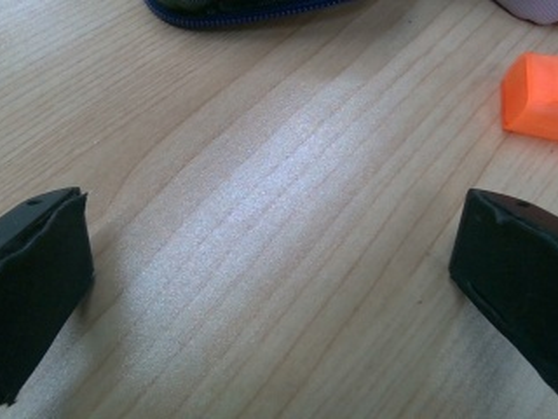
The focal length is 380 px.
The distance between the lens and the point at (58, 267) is 7 centimeters.
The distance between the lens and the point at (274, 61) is 12 centimeters.
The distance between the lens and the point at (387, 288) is 10 centimeters.
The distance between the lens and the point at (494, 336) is 10 centimeters.
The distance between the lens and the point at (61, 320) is 7 centimeters.
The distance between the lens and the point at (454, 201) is 11 centimeters.
